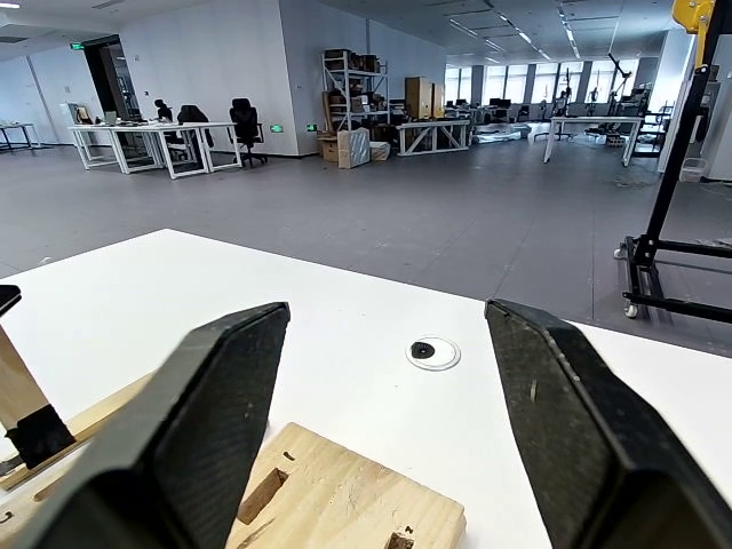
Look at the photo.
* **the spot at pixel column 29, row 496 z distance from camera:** 23 centimeters
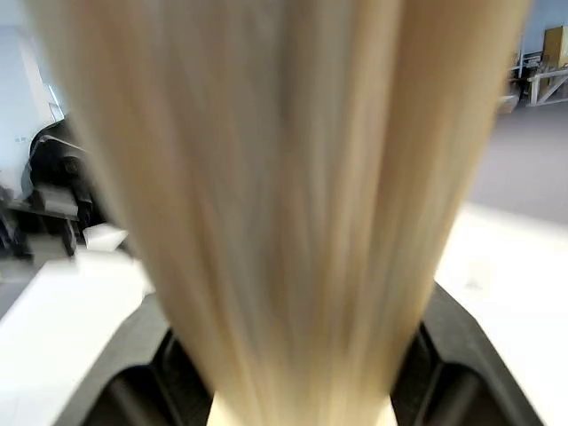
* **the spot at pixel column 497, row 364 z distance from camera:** 5 centimeters
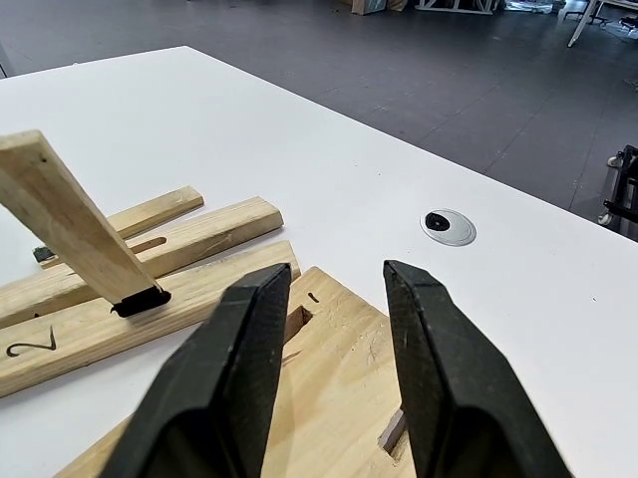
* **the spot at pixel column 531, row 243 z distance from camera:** 31 centimeters
